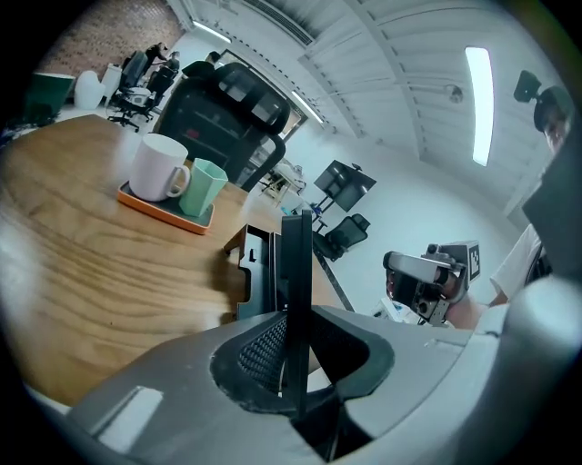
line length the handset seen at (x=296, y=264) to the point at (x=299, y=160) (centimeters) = 407
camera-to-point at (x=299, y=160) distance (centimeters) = 358
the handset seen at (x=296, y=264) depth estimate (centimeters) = 10
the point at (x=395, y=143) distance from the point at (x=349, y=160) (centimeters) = 101
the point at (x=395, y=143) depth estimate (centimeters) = 203
